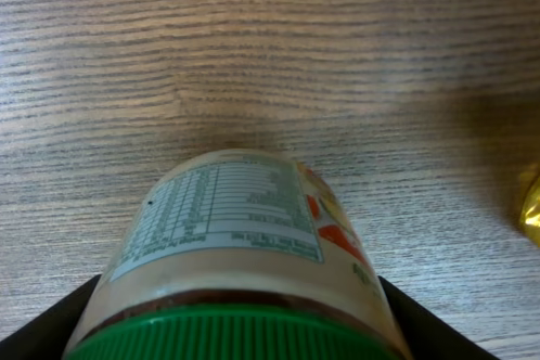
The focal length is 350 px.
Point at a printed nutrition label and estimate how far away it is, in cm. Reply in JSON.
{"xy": [232, 204], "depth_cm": 7.1}
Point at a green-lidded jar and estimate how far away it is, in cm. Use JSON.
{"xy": [239, 280], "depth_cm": 5.5}
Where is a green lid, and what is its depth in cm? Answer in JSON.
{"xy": [222, 332], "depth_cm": 5.0}
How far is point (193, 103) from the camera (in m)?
0.125
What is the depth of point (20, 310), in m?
0.143
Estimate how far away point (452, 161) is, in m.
0.140
